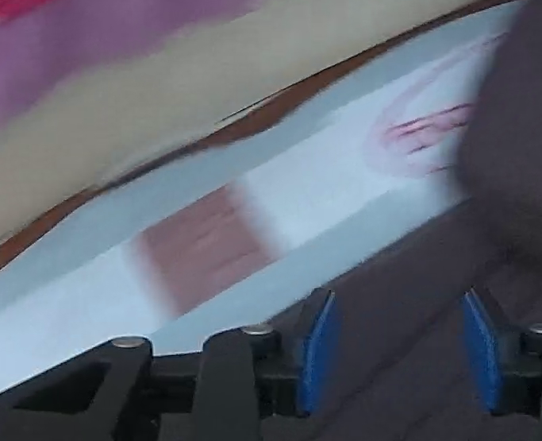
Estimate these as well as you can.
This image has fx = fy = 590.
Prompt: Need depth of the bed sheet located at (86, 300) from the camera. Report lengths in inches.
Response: About 12.0 in.

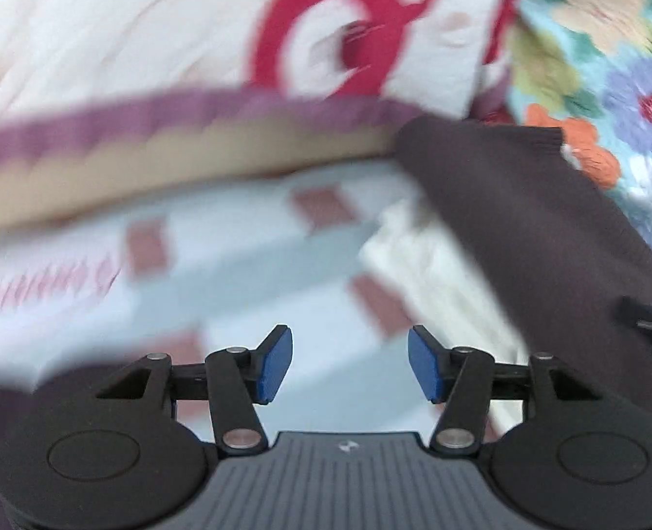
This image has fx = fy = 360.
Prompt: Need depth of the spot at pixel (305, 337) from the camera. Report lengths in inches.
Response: About 11.1 in.

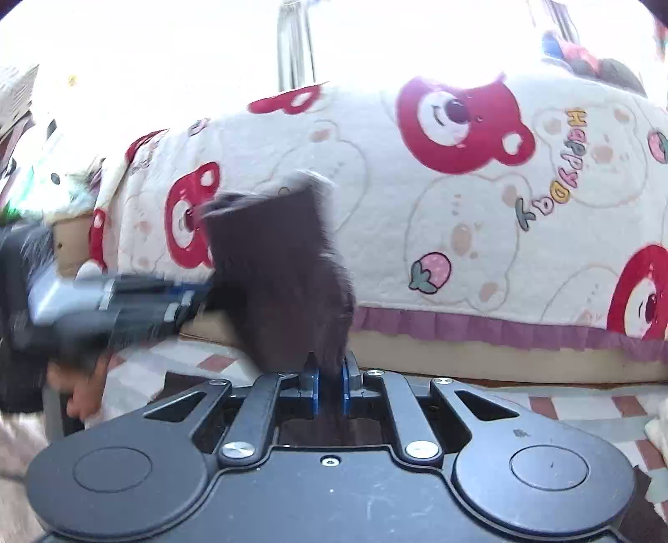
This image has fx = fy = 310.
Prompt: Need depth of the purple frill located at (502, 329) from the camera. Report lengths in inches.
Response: About 17.6 in.

